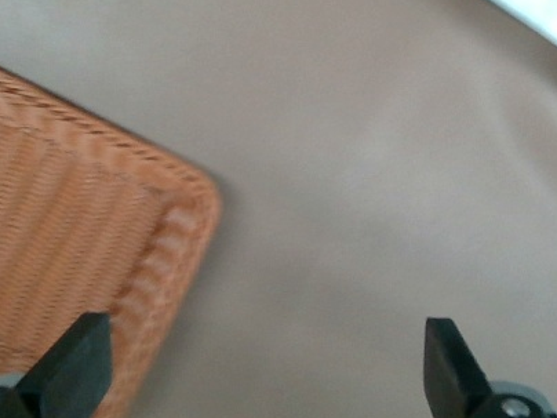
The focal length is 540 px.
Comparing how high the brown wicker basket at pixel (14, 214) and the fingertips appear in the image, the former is higher.
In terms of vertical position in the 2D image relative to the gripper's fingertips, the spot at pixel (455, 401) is further down.
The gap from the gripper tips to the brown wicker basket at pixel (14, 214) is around 14.4 inches.
